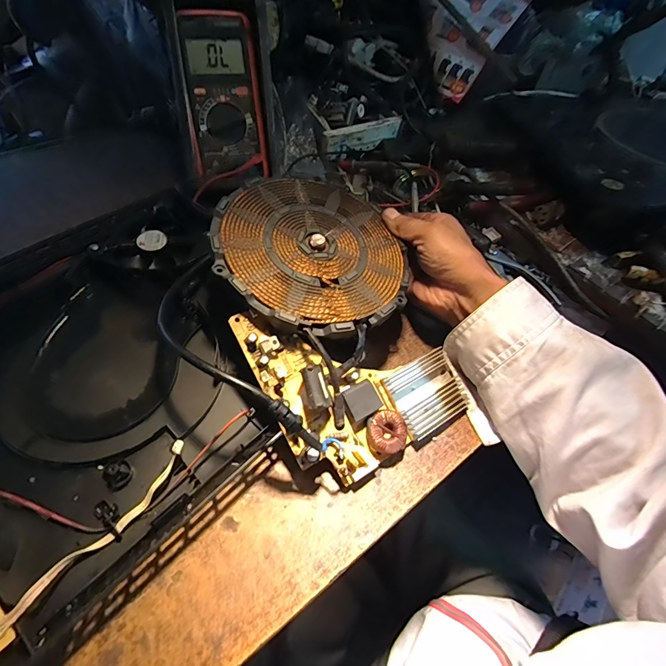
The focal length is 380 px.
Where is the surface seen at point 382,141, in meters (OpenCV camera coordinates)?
(0.073, -0.283, 0.568)

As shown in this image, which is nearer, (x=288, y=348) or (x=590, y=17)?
(x=288, y=348)

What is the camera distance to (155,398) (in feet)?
1.069

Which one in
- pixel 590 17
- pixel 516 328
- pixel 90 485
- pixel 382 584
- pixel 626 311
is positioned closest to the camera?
pixel 90 485

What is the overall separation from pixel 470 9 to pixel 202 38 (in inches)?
17.51

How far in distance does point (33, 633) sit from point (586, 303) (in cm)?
57.1

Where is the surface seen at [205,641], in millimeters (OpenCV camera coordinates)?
(-83, 199, 249)

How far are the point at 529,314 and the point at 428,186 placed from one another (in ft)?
0.945

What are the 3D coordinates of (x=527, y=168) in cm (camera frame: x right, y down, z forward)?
(26.7, -22.7, 52.9)

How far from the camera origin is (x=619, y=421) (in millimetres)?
317

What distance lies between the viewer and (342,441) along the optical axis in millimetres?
313

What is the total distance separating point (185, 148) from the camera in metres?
0.450

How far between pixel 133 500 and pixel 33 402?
0.121 m

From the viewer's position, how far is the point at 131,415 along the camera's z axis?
31.7 cm

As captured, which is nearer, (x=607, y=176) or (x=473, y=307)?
(x=473, y=307)

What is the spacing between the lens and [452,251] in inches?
13.46

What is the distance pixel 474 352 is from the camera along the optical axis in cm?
33.8

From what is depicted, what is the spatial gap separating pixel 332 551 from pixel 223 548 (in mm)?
79

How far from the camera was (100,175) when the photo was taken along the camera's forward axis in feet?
1.711

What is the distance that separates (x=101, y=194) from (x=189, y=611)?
0.477m

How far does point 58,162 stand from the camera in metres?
0.522

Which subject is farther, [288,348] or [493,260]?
[493,260]

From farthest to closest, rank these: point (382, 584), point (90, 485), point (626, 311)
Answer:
point (382, 584) > point (626, 311) > point (90, 485)
